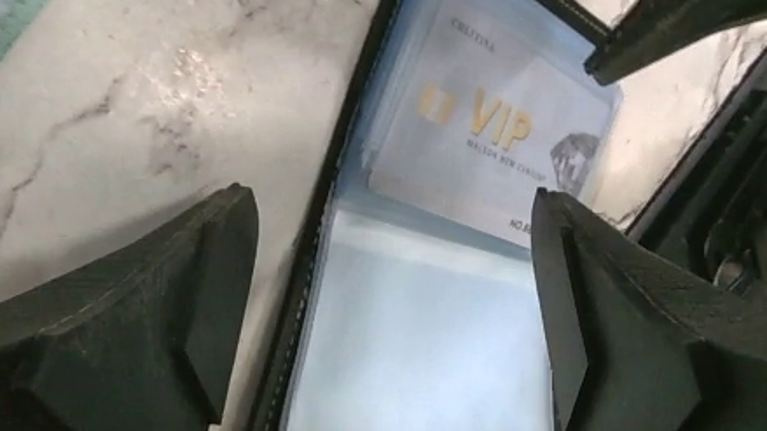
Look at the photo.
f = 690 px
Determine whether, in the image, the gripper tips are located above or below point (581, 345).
Above
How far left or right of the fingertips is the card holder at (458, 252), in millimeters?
Right by 17 millimeters
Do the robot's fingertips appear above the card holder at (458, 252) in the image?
Yes
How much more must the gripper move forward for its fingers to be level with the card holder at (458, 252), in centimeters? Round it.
2 centimeters
